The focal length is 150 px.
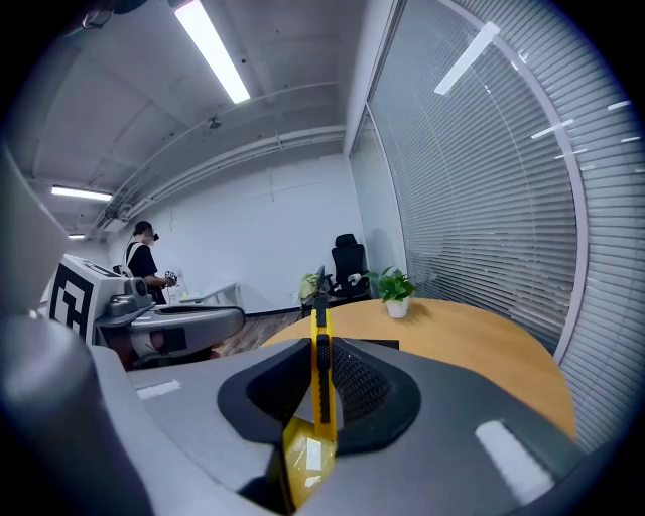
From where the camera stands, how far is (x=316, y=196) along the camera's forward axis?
235.3 cm

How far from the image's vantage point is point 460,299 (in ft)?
2.041

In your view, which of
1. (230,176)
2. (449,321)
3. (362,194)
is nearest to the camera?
(449,321)

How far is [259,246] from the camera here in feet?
8.036

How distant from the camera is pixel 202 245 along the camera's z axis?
2442 millimetres

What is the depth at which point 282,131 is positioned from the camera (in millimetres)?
2061

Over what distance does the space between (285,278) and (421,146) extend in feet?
7.883

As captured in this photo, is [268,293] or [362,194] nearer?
[362,194]

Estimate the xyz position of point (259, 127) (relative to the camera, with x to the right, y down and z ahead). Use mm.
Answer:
(-1059, -2220, 1963)

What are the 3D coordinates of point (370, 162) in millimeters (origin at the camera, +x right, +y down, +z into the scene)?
(504, -1026, 1411)

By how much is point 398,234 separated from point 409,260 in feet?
0.815

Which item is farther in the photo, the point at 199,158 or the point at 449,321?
the point at 199,158

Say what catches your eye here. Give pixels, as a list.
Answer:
- person (142,265)
- knife (320,374)

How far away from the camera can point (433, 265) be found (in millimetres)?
819

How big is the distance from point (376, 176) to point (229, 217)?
242.0 cm

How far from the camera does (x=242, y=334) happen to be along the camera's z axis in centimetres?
199.8

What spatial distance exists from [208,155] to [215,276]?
227.5cm

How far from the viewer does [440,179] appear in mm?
611
